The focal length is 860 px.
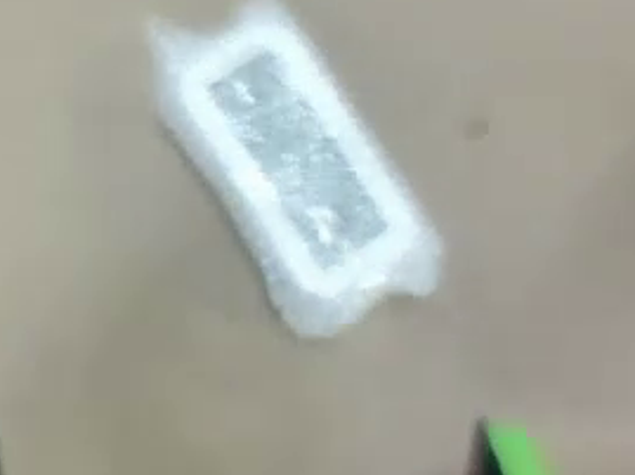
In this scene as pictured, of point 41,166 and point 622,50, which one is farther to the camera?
point 622,50

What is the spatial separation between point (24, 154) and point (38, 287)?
0.07 metres

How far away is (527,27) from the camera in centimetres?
50.6

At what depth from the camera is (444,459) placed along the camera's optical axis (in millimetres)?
467

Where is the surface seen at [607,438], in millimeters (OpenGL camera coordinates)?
(176, -120, -485)

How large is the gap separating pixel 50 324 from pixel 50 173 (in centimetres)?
8.3

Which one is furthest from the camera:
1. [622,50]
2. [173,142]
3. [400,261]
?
[622,50]

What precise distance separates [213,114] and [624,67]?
0.27 meters

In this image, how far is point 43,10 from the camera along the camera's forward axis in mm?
460

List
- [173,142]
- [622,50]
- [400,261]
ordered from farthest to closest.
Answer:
[622,50], [173,142], [400,261]

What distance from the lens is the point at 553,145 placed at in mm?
499

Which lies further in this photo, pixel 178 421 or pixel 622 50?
pixel 622 50

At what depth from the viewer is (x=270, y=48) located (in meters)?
0.43

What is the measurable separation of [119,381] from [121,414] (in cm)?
1.8

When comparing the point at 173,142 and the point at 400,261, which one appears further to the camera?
the point at 173,142

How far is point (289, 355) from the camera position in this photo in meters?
0.46

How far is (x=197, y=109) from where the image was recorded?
41.6 centimetres

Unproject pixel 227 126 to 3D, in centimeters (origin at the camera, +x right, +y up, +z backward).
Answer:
(-4.4, 5.5, -41.8)

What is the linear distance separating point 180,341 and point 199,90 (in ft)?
0.44

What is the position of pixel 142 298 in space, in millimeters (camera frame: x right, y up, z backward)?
(-93, -33, -450)

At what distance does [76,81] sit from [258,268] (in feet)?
0.48

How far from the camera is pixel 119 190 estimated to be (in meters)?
0.45

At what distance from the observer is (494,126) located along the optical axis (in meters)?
0.49
